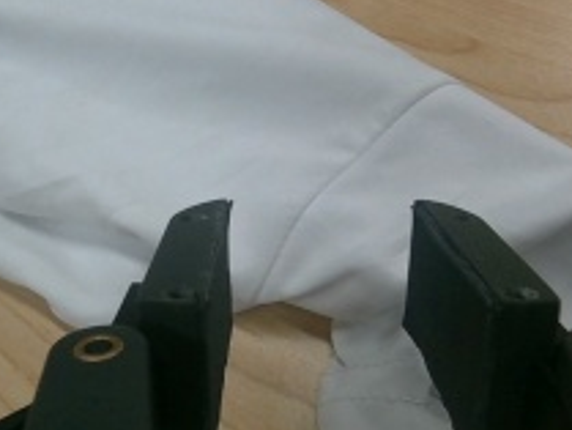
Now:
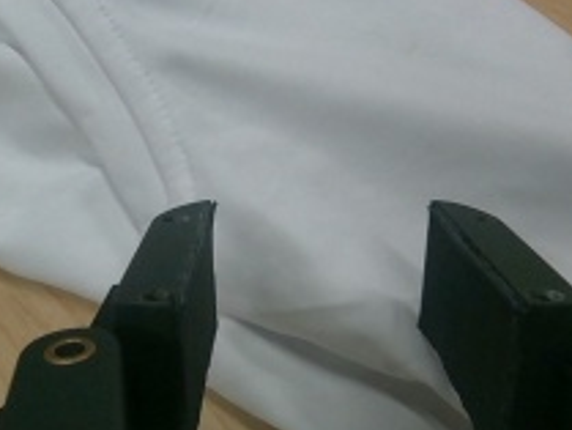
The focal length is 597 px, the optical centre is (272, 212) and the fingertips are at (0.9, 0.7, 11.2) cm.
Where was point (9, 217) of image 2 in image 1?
out of view
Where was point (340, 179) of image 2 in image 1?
[89, 104]
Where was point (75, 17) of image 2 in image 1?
out of view
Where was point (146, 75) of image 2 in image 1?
out of view
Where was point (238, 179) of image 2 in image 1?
out of view
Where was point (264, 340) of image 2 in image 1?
[17, 224]
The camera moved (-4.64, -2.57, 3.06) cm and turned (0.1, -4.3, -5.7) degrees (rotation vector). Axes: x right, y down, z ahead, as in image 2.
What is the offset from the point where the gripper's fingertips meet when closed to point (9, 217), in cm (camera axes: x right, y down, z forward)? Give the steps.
In image 1: out of view, so can't triangulate
Depth ≈ 13.8 cm
Right of the camera = (x - centre x) * depth / focal length = (9 - 272) * 13.8 / 597 = -6.1 cm
Down from the camera = (y - centre y) * depth / focal length = (217 - 212) * 13.8 / 597 = 0.1 cm
Offset = (right, down, depth) - fingertips = (-6.1, 0.1, 13.8) - (0.9, 0.7, 11.2) = (-7.0, -0.6, 2.6) cm
Between the fingers? no
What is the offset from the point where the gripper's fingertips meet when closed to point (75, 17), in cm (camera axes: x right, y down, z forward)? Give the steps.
In image 1: out of view, so can't triangulate
Depth ≈ 13.7 cm
Right of the camera = (x - centre x) * depth / focal length = (75 - 272) * 13.7 / 597 = -4.5 cm
Down from the camera = (y - centre y) * depth / focal length = (17 - 212) * 13.7 / 597 = -4.5 cm
Offset = (right, down, depth) - fingertips = (-4.5, -4.5, 13.7) - (0.9, 0.7, 11.2) = (-5.4, -5.2, 2.5) cm
Between the fingers? no
